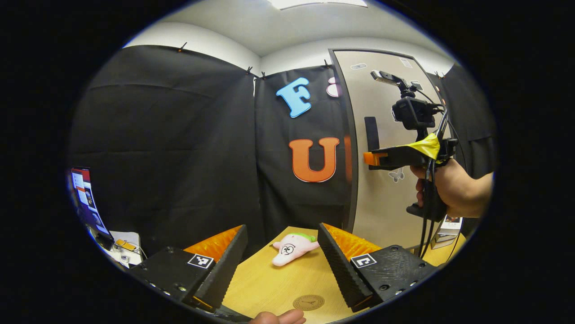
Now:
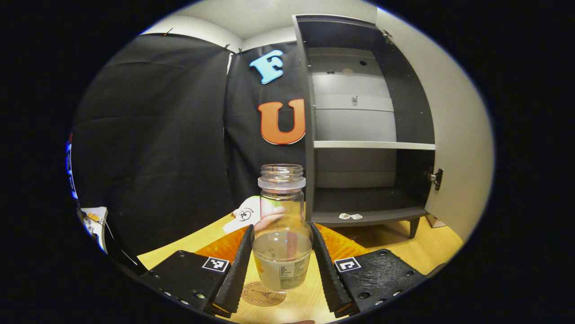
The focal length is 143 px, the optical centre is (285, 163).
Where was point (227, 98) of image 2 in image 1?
[257, 131]
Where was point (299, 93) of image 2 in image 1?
[329, 130]
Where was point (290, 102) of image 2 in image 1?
[320, 141]
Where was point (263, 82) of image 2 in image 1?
[292, 115]
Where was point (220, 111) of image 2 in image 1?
[250, 145]
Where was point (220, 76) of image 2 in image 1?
[247, 106]
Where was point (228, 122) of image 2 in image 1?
[259, 157]
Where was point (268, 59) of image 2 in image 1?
[295, 88]
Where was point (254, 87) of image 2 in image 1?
[283, 120]
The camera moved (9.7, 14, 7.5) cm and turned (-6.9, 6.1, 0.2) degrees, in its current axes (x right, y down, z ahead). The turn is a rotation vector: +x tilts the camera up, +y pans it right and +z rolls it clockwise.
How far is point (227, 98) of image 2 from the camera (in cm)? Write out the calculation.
Same point in image 1: (257, 131)
Lens distortion: too large to triangulate
Depth by eye ≈ 87.7 cm
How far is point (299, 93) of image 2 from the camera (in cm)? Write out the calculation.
Same point in image 1: (329, 130)
Lens distortion: too large to triangulate
Depth by eye ≈ 74.8 cm
